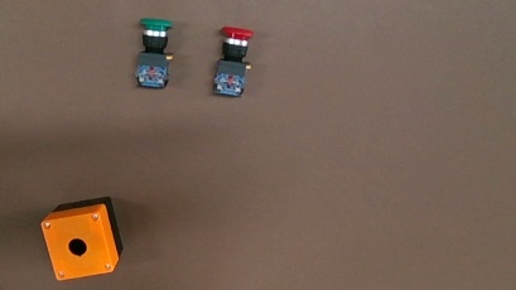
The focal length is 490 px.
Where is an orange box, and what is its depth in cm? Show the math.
Pixel: (81, 232)
Endpoints: (73, 203), (91, 275)
Size in pixels = sqrt((91 - 73)^2 + (275 - 203)^2) = 74 px
True size ≈ 9.2 cm
Distance from the camera = focal length * true size / size in pixels = 490 * 9.2 / 74 = 60.9 cm
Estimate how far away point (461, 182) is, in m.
0.62
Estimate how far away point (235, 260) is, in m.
0.65
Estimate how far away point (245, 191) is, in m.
0.63
